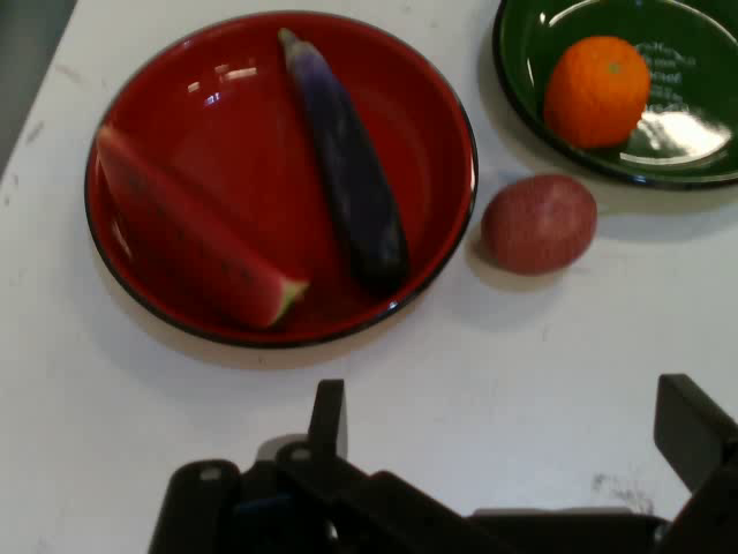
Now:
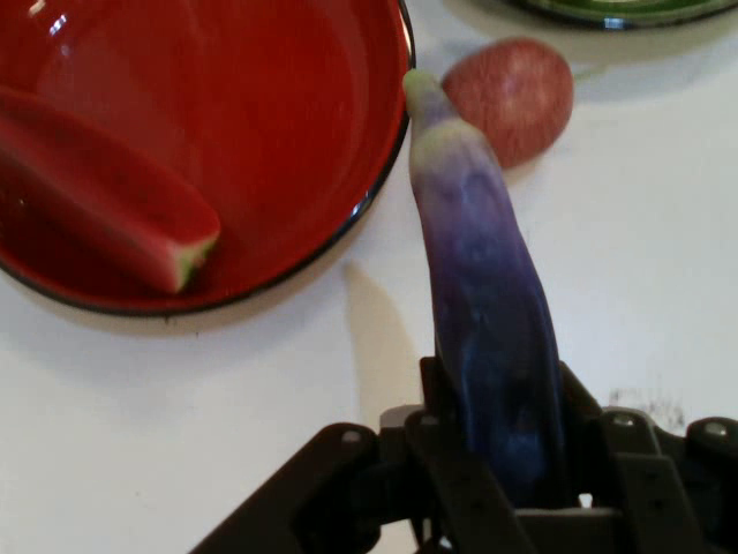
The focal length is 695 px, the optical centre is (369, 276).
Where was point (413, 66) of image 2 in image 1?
[474, 183]
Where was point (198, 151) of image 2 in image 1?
[291, 221]
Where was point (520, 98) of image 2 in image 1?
[556, 218]
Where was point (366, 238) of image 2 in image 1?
[414, 310]
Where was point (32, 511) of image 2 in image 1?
[99, 487]
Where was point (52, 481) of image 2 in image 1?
[121, 464]
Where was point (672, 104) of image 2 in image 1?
[677, 248]
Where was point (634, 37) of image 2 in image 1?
[651, 192]
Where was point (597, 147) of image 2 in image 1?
[612, 271]
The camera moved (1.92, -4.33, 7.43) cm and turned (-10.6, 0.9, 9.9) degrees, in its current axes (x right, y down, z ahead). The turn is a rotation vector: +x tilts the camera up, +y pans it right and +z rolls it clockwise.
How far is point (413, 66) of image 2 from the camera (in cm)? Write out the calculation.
Same point in image 1: (474, 183)
Lens distortion: small
Corrected for the turn = (474, 183) rotated by (10.6, -0.9, -9.9) degrees = (438, 31)
Shift in y = 31 - 66 = -35 px
Pixels from centre = 31 - 276 = -245 px
Depth = (focal length * move down - pixels from centre * move ahead) / shift = (695 * (-4.33) - (-245) * 7.43) / (-35) = (-3009.35 - (-1820.35)) / (-35) = -1189 / (-35) = 34.0 cm
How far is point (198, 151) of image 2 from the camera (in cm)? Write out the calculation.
Same point in image 1: (291, 221)
Lens distortion: small
Corrected for the turn = (291, 221) rotated by (10.6, -0.9, -9.9) degrees = (257, 104)
Shift in x = 257 - 198 = 59 px
Pixels from centre = 257 - 369 = -112 px
Depth = (focal length * move right - pixels from centre * move ahead) / shift = (695 * 1.92 - (-112) * 7.43) / 59 = (1334.4 - (-832.16)) / 59 = 2166.56 / 59 = 36.7 cm
